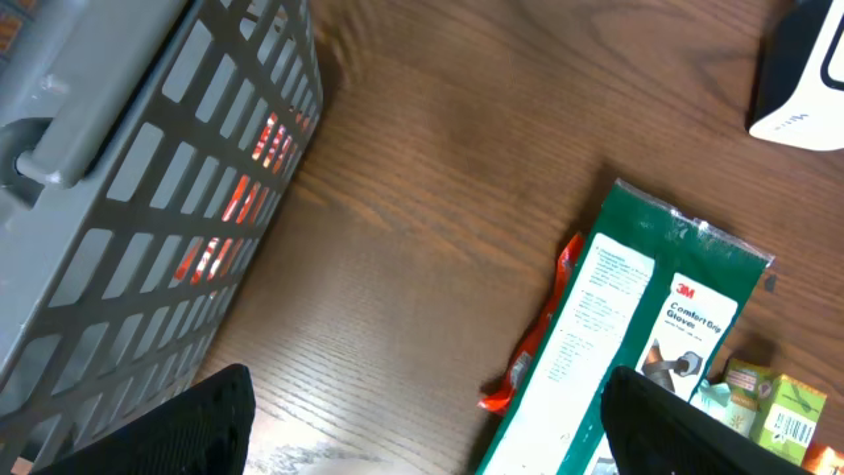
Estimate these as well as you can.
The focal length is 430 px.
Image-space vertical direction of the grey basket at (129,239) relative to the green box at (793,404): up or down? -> up
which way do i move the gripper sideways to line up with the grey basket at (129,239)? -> left
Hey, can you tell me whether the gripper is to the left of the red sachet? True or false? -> true
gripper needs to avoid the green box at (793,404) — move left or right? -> left
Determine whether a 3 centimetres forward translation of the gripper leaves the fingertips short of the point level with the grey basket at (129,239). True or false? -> true
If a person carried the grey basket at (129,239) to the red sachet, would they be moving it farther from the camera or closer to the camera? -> farther
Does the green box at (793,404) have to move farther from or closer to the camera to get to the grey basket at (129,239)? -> closer
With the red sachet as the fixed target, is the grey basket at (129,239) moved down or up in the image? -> down
